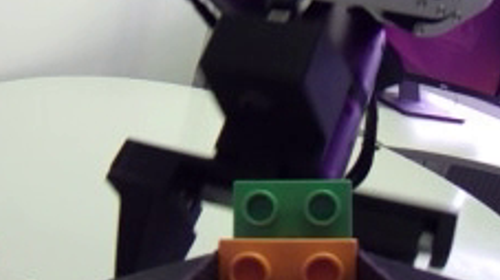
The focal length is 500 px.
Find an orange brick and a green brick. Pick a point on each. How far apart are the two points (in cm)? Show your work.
Orange brick: pixel (285, 276), depth ~ 10.8 cm
Green brick: pixel (285, 210), depth ~ 12.4 cm
Gap in the image plane ~ 1.2 cm
Depth gap = 12.4 - 10.8 = 1.6 cm
Distance = sqrt(gap in the image plane**2 + depth gap**2) = sqrt(1.2**2 + 1.6**2) = 2.0 cm
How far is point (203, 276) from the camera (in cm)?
9.9
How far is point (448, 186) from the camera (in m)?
0.942
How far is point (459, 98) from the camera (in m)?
1.964
